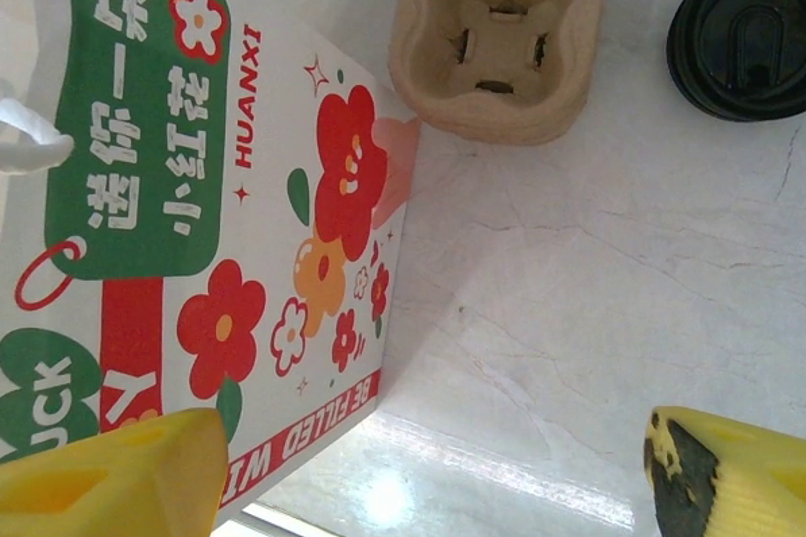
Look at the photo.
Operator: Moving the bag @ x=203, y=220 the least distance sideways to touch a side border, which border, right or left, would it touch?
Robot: left
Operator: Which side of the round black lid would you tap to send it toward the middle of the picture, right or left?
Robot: right
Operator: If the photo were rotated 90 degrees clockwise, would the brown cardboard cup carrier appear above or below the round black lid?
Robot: above
